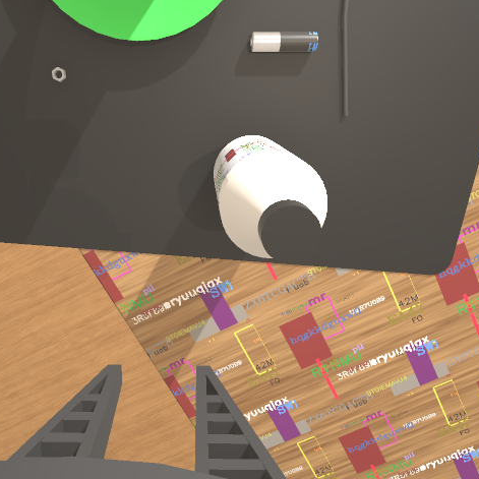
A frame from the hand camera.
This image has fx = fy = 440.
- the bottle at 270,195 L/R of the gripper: Right.
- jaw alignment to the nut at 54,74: Left 11 centimeters; up 9 centimeters.
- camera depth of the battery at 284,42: 34 centimeters.
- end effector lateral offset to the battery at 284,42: Right 8 centimeters.
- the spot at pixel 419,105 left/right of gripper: Right.
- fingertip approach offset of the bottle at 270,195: 13 centimeters.
